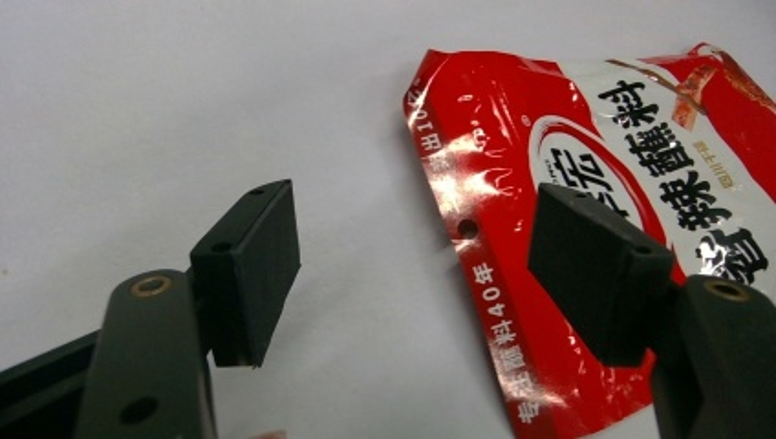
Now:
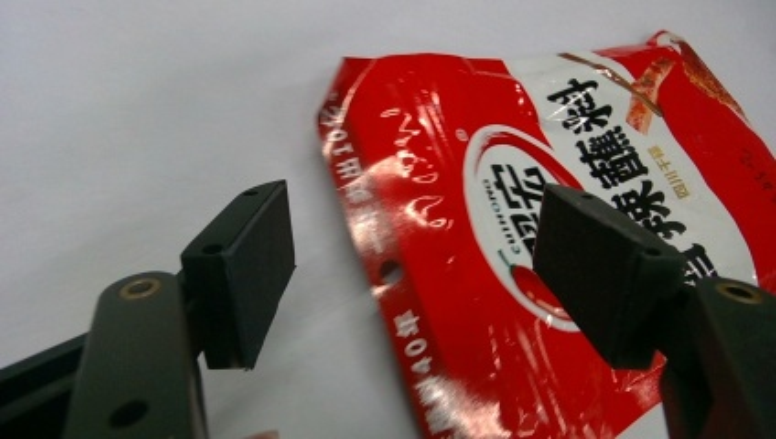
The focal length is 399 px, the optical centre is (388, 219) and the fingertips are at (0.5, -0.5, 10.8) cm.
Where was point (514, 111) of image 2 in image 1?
[569, 106]
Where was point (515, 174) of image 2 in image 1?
[571, 158]
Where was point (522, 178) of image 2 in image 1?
[578, 162]
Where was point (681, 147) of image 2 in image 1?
[725, 142]
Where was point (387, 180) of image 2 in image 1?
[463, 153]
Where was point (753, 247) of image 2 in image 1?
out of view
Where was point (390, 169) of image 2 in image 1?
[466, 144]
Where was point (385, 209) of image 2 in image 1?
[462, 177]
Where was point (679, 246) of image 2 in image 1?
[726, 229]
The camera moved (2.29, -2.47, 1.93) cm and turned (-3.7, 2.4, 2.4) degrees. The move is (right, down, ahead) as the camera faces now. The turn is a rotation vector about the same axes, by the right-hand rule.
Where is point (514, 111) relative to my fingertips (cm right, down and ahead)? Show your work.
Same point in image 1: (569, 106)
Lens distortion: small
With the camera's turn undone = (569, 106) rotated by (3.7, -2.4, -2.4) degrees = (547, 73)
Parallax in y = 73 - 111 = -38 px
Pixels from centre = 73 - 219 = -146 px
Depth = (focal length * move down - pixels from centre * move ahead) / parallax = (399 * (-2.47) - (-146) * 1.93) / (-38) = (-985.53 - (-281.78)) / (-38) = -703.75 / (-38) = 18.5 cm
Right of the camera = (x - centre x) * depth / focal length = (514 - 388) * 18.5 / 399 = 5.8 cm
Down from the camera = (y - centre y) * depth / focal length = (111 - 219) * 18.5 / 399 = -5.0 cm
From the fingertips = (right, down, depth) - fingertips = (5.8, -5.0, 18.5) - (0.5, -0.5, 10.8) = (5.3, -4.5, 7.7) cm
Between the fingers? no
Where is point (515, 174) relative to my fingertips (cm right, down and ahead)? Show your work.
Same point in image 1: (571, 158)
Lens distortion: small
With the camera's turn undone = (571, 158) rotated by (3.7, -2.4, -2.4) degrees = (550, 125)
Parallax in y = 125 - 174 = -49 px
Pixels from centre = 125 - 219 = -94 px
Depth = (focal length * move down - pixels from centre * move ahead) / parallax = (399 * (-2.47) - (-94) * 1.93) / (-49) = (-985.53 - (-181.42)) / (-49) = -804.11 / (-49) = 16.4 cm
Right of the camera = (x - centre x) * depth / focal length = (515 - 388) * 16.4 / 399 = 5.2 cm
Down from the camera = (y - centre y) * depth / focal length = (174 - 219) * 16.4 / 399 = -1.8 cm
From the fingertips = (right, down, depth) - fingertips = (5.2, -1.8, 16.4) - (0.5, -0.5, 10.8) = (4.7, -1.3, 5.6) cm
Between the fingers? no
